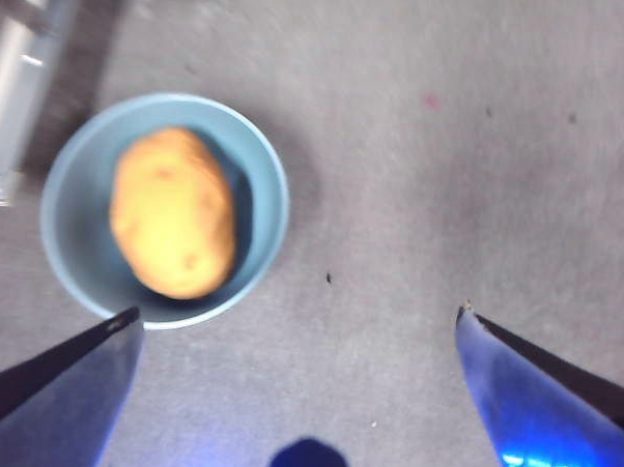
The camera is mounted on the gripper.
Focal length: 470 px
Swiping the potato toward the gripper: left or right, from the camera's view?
right
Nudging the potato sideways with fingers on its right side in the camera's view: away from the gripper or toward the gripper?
away from the gripper
